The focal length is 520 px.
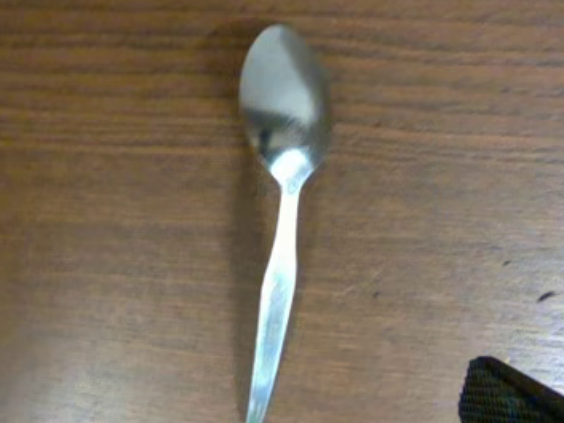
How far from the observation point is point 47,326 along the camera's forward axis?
180mm

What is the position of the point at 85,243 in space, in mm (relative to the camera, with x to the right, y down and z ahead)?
(-66, 11, 169)

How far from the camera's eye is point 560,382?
0.577 feet

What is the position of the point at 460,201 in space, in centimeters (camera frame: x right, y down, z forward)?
(5.2, -0.3, 15.8)

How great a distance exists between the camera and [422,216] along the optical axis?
0.160 meters

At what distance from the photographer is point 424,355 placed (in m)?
0.175

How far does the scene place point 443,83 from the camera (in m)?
0.147

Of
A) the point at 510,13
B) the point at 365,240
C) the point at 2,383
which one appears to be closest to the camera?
the point at 510,13

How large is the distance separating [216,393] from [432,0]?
0.144 metres

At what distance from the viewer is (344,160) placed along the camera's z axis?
15.5 centimetres

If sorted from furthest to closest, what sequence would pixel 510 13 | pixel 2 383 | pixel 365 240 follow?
1. pixel 2 383
2. pixel 365 240
3. pixel 510 13

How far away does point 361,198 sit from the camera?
159 millimetres

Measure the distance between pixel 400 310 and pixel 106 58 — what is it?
0.394 feet

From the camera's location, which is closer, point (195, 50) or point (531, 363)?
point (195, 50)

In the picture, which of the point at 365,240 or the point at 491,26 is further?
the point at 365,240

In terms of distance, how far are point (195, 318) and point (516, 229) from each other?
4.11 inches

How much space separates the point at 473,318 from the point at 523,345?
1.8 cm

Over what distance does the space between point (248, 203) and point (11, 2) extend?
0.304ft

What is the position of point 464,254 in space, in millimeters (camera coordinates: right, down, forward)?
(55, 13, 163)

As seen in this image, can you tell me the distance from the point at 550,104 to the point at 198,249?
110 mm

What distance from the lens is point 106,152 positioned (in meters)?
0.158

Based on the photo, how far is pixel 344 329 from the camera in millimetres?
174
